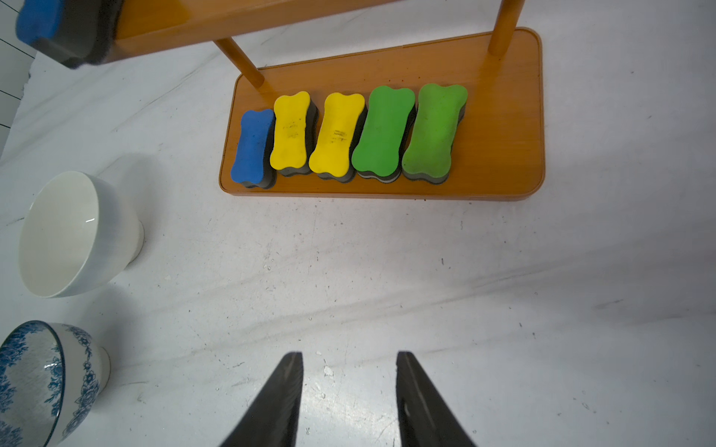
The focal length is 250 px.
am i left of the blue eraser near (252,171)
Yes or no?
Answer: No
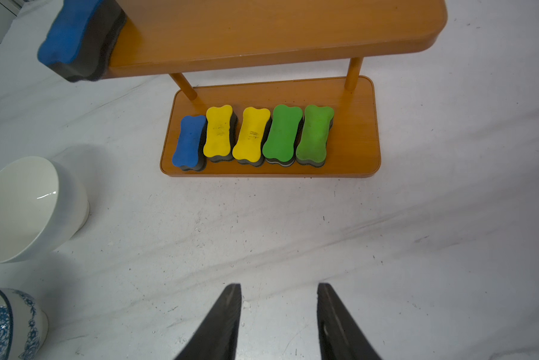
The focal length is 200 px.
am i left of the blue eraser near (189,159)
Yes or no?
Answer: No
